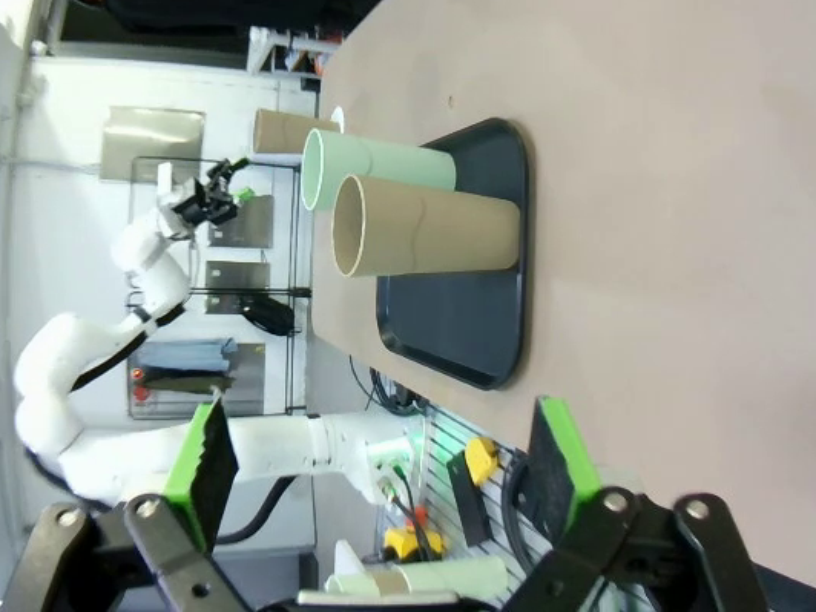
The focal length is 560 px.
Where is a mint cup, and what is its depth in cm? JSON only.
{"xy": [333, 155], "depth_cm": 54.4}
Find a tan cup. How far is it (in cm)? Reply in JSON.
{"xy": [391, 227], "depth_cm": 43.1}
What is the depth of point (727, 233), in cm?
29.0
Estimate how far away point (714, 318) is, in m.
0.30
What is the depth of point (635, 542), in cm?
8.8
